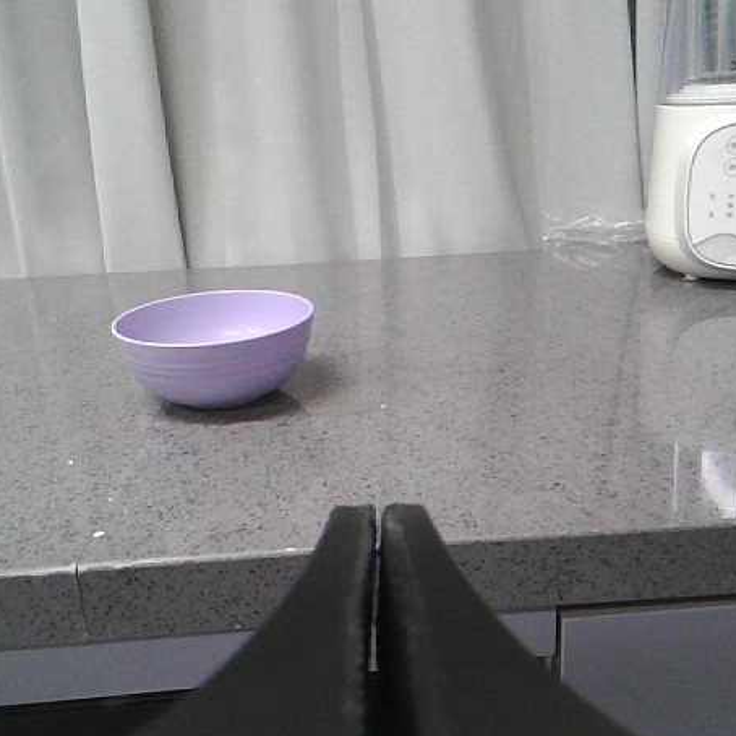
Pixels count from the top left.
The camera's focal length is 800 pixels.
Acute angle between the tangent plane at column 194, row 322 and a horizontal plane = 66°
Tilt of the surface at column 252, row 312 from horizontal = 72°
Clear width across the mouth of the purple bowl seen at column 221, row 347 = 12.7 cm
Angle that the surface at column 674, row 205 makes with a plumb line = 2°
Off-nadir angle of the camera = 70°
